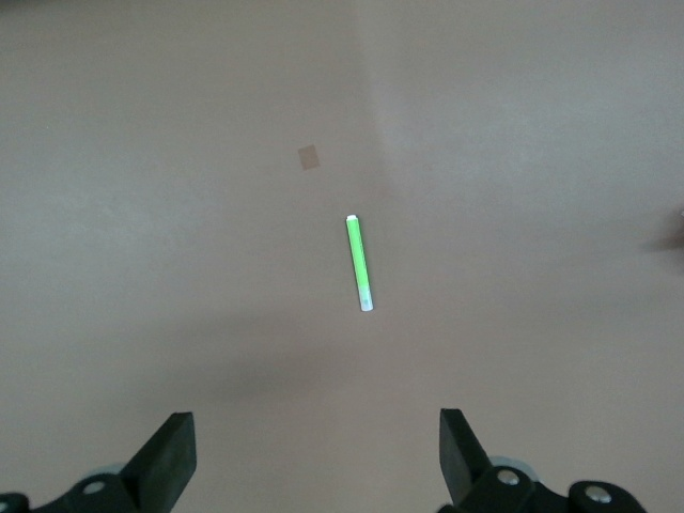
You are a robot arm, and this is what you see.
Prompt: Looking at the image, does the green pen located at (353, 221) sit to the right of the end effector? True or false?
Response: True

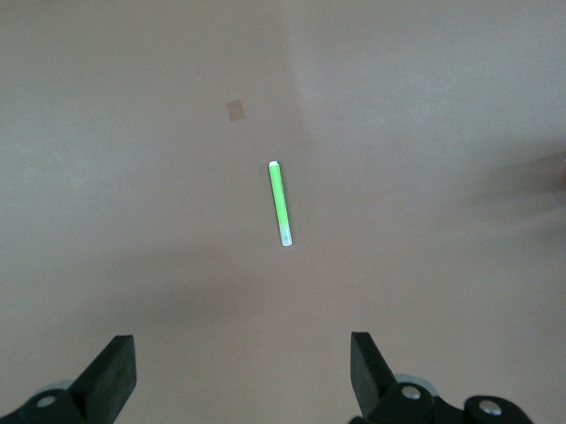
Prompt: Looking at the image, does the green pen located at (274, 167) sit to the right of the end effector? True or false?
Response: True

